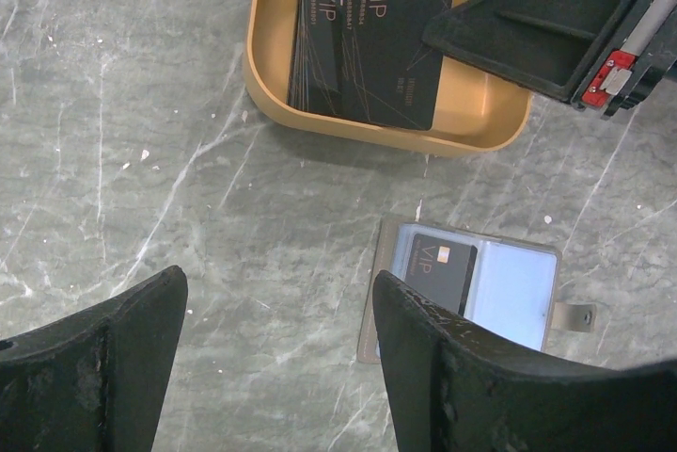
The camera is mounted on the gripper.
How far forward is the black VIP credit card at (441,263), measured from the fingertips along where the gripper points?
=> Roughly 8.3 centimetres.
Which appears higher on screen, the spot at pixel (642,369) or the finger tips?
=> The finger tips.
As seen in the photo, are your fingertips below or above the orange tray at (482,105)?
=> Below.
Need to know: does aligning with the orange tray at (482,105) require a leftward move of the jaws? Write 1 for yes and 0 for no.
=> 0
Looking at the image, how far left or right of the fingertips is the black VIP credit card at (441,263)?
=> Right 10.9 centimetres.
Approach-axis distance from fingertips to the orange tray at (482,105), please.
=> Roughly 17.8 centimetres.
